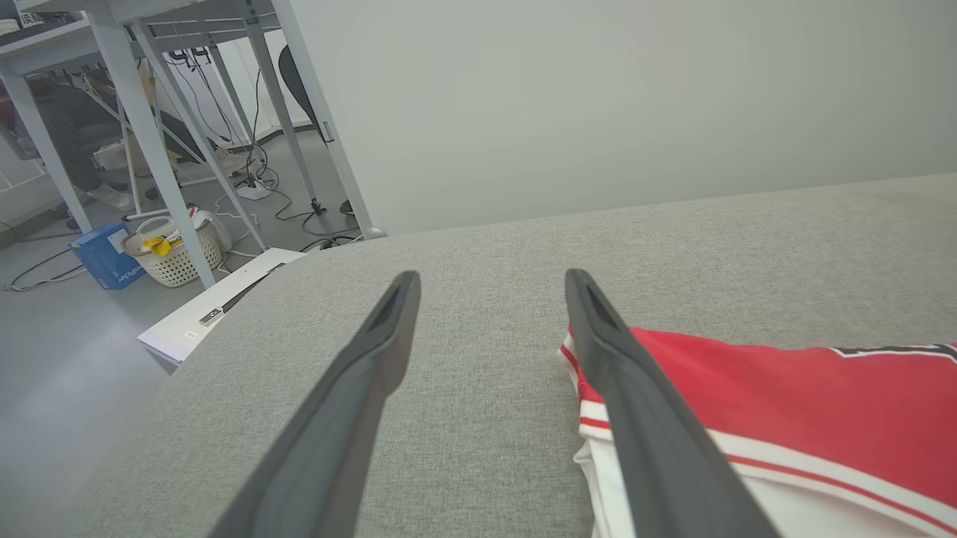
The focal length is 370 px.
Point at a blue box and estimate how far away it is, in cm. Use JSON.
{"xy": [108, 262], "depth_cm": 108.7}
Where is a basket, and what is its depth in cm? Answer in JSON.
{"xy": [170, 267], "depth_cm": 102.6}
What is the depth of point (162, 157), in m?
0.778
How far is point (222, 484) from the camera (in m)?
0.200
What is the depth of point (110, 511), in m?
0.198
